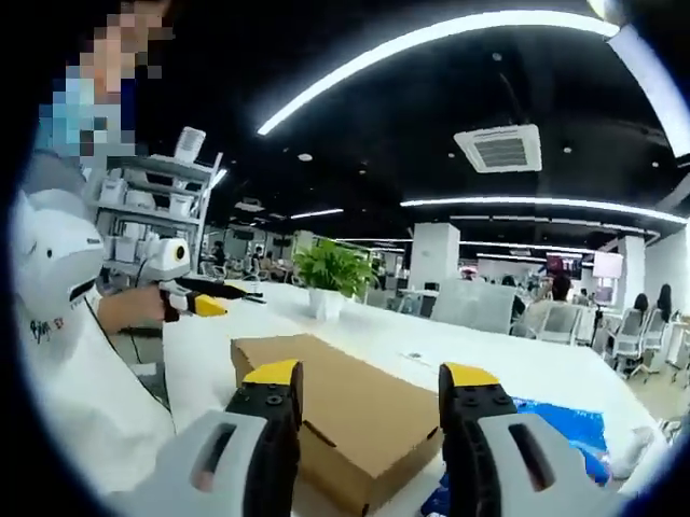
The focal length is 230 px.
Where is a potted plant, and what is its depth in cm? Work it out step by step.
Location: (336, 275)
Endpoints: (307, 286), (370, 265)
Size in the image = sqrt((370 - 307)**2 + (286 - 265)**2) = 66 px
Physical size ~ 27.3 cm
Distance from the camera = focal length * physical size / size in the image = 230 * 27.3 / 66 = 95.1 cm
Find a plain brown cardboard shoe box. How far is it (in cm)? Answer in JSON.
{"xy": [370, 435], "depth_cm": 14.6}
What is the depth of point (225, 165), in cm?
342.8
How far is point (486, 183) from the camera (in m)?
3.14
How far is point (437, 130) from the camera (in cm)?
225.6
